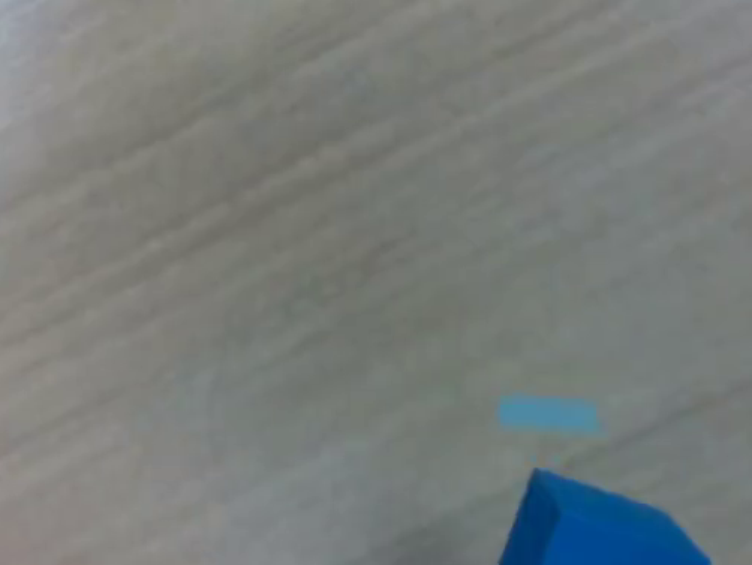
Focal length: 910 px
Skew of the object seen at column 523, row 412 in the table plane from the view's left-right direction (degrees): 5
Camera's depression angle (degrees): 80
